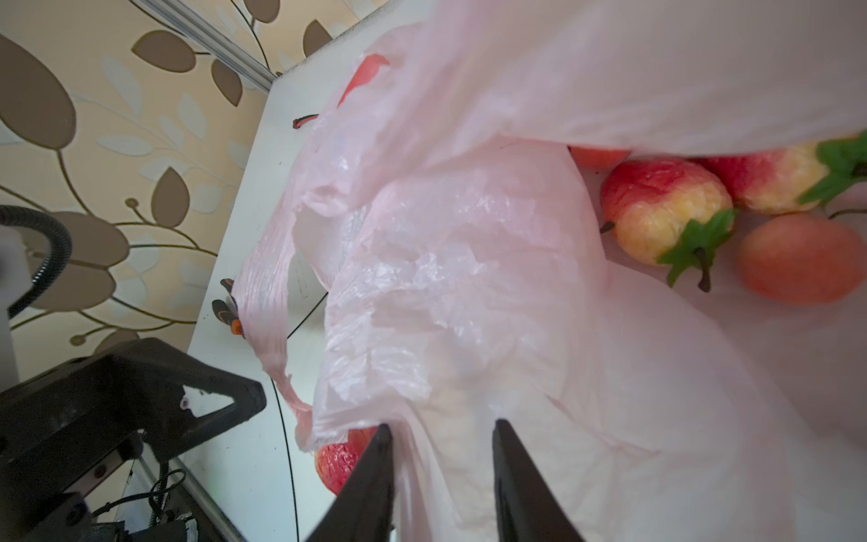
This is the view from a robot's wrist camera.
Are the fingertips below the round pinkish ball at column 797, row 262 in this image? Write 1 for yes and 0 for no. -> 1
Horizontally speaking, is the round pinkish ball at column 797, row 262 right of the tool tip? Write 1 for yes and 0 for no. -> 1
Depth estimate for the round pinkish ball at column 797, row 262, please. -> 5.6 inches
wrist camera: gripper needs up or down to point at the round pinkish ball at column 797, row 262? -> Up
